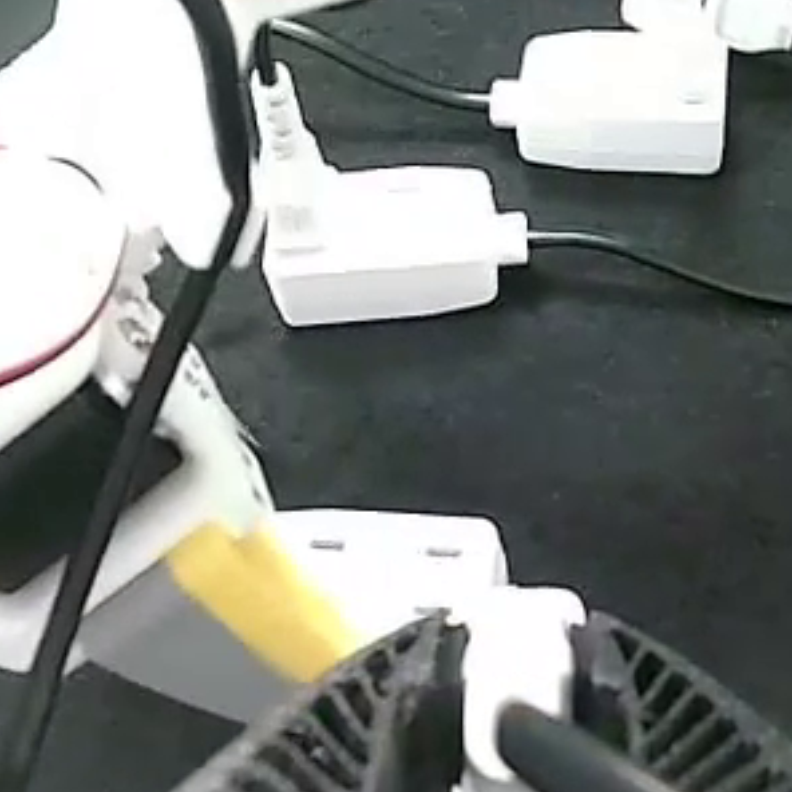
**Longest side of the small white plug @ 600,100 — how long, in inches? Roughly is fine. Format: JSON**
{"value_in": 2}

**Tell me the distance from the viewpoint to the small white plug @ 600,100. [inches] Roughly is fine. Format: JSON**
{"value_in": 11}

